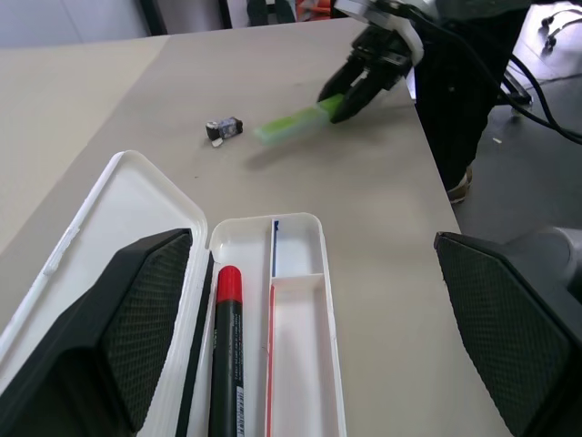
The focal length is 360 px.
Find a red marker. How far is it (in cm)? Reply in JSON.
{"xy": [225, 347], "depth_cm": 21.0}
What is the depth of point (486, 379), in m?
0.078
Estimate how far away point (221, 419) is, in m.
0.181
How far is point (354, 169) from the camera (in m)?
0.345
